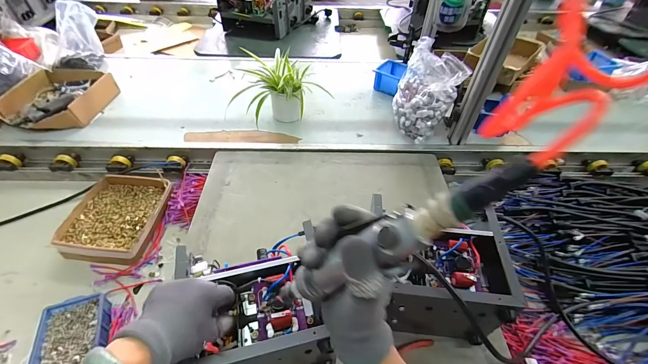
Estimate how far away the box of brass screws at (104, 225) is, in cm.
72.9
